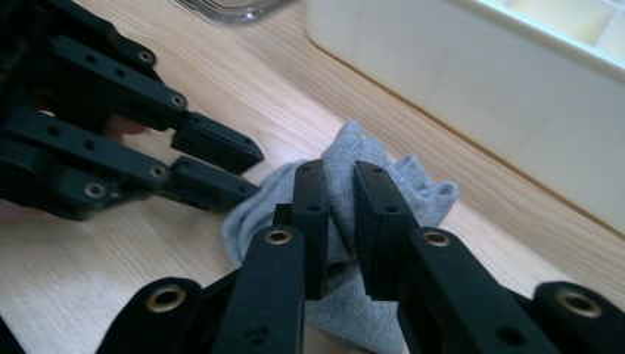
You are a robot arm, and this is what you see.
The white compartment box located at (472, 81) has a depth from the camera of 167 millimetres.
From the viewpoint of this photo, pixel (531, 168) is 177 millimetres away.
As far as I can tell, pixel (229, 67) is 217 millimetres from the camera.
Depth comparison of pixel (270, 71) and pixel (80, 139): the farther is pixel (270, 71).
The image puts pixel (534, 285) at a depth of 154 millimetres.
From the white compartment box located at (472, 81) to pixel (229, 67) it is 151 millimetres.
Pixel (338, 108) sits 205 millimetres from the camera.
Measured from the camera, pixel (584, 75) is 132 millimetres away.
